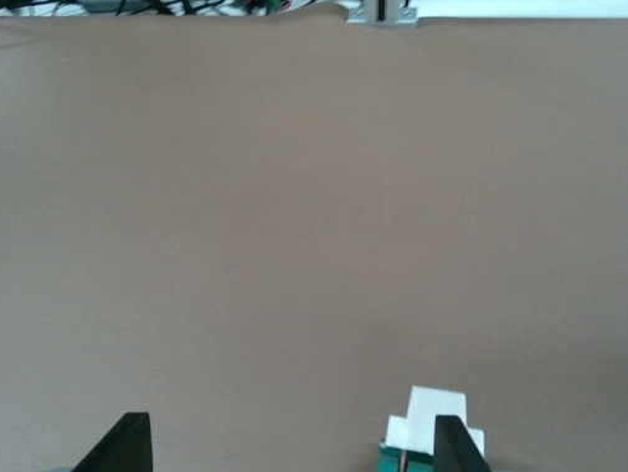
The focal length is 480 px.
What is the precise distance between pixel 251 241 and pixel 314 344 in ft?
0.312

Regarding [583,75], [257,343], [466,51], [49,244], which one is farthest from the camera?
[466,51]

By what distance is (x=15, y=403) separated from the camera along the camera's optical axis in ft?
0.850

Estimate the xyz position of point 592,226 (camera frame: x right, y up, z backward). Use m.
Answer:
(0.188, 0.006, -0.320)

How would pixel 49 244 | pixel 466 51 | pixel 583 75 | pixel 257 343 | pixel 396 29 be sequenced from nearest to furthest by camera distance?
pixel 257 343
pixel 49 244
pixel 583 75
pixel 466 51
pixel 396 29

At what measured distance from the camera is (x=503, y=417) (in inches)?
9.21

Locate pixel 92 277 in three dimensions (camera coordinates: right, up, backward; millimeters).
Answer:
(-147, -28, -321)

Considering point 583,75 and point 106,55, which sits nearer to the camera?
point 583,75

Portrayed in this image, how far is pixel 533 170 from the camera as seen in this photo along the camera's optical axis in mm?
366

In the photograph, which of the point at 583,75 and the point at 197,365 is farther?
the point at 583,75

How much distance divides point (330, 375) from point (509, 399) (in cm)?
9.3

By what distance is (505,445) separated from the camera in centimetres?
22.4

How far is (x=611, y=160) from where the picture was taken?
1.204 feet

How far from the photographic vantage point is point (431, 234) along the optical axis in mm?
326

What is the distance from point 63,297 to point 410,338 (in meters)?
0.221

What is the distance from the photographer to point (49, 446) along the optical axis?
24.0 centimetres

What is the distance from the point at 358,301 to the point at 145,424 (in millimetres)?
167

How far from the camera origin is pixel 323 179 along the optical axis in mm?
375

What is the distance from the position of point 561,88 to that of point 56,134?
0.468m

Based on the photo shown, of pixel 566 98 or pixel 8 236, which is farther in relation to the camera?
pixel 566 98

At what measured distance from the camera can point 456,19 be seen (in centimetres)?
56.4

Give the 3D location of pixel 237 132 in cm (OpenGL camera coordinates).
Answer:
(-6.7, 9.1, -43.0)

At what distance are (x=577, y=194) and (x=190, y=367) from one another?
0.289m
